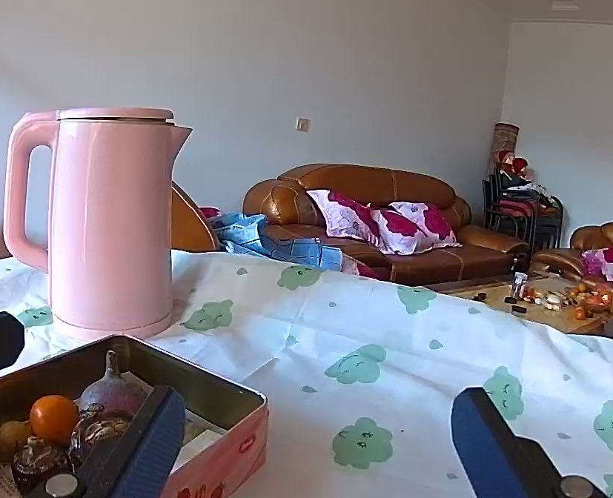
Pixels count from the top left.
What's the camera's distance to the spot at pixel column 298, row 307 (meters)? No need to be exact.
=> Roughly 0.49 meters.
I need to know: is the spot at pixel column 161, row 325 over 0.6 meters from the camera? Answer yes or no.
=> No.
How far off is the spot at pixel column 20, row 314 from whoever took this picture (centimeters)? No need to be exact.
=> Roughly 43 centimeters.
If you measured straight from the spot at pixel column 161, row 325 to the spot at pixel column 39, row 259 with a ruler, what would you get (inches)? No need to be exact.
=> Roughly 6 inches.
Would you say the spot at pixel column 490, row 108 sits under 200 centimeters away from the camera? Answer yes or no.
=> No.
